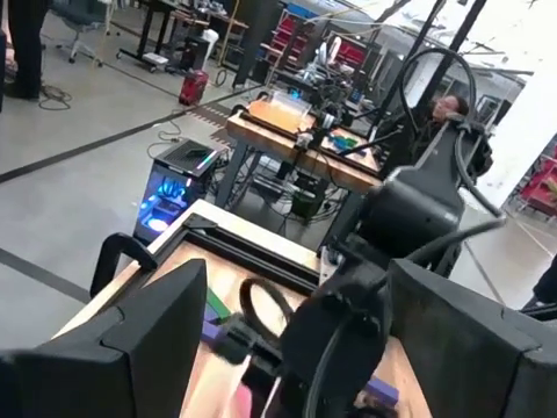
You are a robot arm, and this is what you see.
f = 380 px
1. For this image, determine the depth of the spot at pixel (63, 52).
4.44 m
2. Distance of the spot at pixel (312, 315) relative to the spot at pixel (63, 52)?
5.33 m
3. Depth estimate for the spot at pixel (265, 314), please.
0.64 m
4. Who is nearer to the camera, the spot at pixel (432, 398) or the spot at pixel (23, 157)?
The spot at pixel (432, 398)
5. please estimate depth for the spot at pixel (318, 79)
2.85 m
